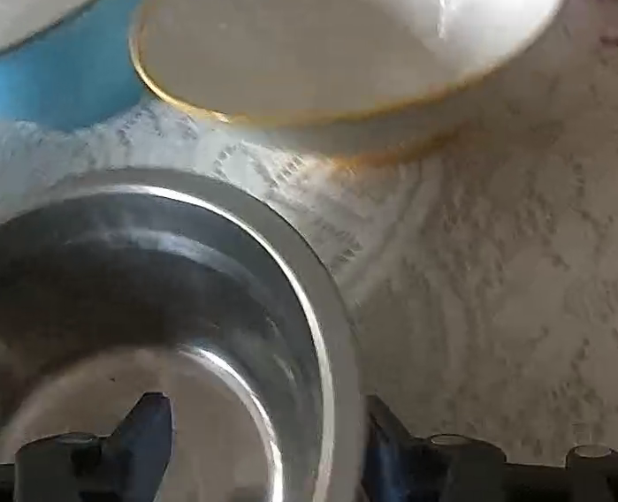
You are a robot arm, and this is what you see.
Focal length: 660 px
- What distance is the spot at pixel (257, 66) from the camera at?
- 24.9 centimeters
- please estimate depth for the spot at pixel (393, 392)
- 19.0 centimeters
- Distance from the spot at pixel (184, 13) to the spot at pixel (497, 406)?
- 17.7 centimeters
- How far are the spot at pixel (23, 327) and the spot at pixel (393, 392) from each other?
- 10.9 centimeters
